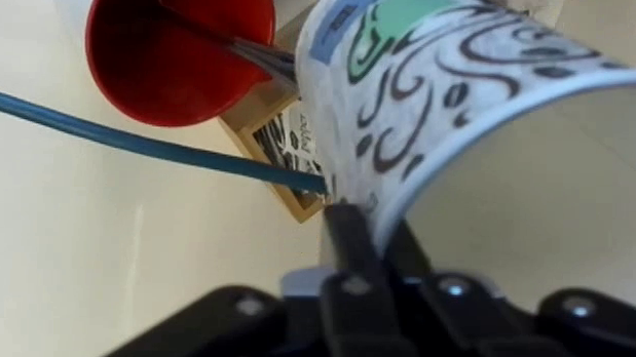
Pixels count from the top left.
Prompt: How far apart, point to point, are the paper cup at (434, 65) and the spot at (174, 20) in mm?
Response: Approx. 259 millimeters.

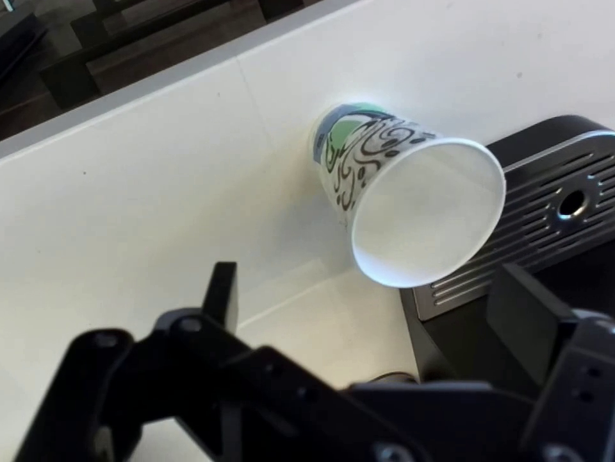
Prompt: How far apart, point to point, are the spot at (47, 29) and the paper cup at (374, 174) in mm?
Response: Approx. 925 millimeters.

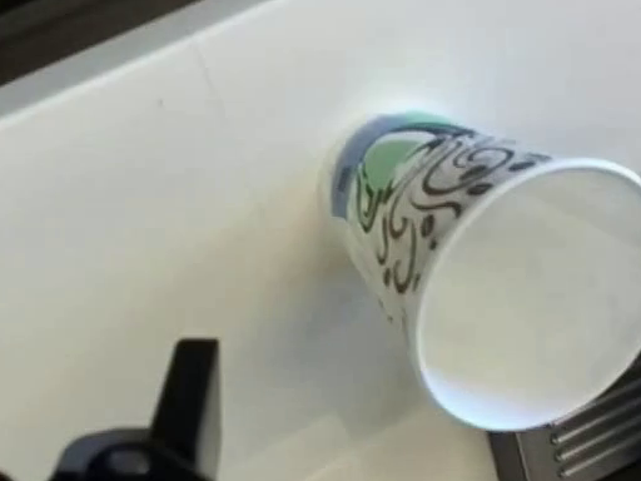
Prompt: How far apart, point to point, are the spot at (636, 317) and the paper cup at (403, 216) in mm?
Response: Approx. 82 millimeters.

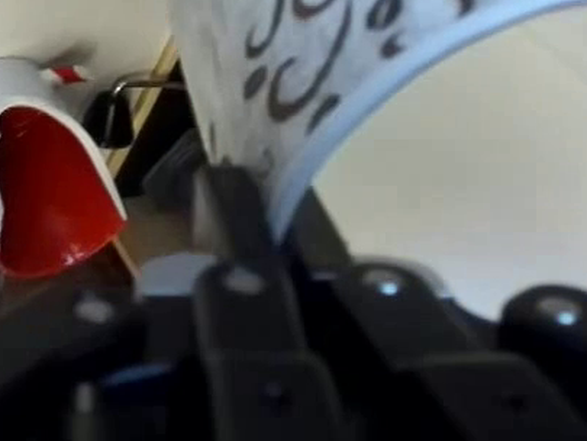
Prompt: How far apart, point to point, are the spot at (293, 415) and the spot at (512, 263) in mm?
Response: Approx. 130 millimeters.

